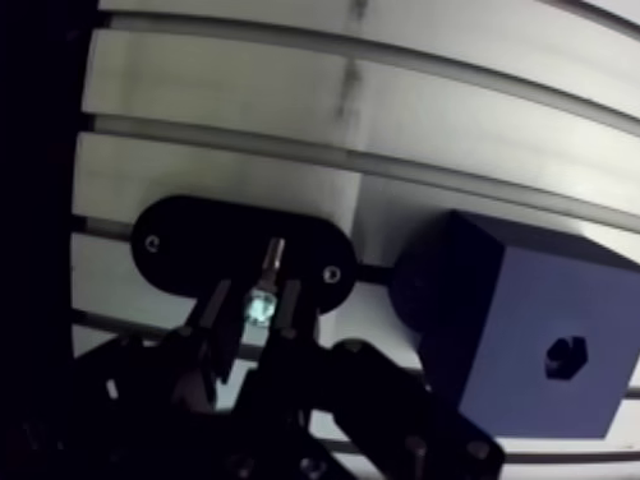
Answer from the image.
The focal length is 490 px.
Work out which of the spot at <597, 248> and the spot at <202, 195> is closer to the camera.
spot at <597, 248>
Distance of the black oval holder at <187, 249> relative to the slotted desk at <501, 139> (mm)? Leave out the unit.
151
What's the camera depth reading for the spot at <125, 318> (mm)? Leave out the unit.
233
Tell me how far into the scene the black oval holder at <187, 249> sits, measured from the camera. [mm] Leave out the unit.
212
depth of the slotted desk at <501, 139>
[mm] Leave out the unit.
212
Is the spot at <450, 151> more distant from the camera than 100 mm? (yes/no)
Yes
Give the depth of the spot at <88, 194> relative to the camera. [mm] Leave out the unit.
218
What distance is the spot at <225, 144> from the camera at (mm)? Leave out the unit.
218
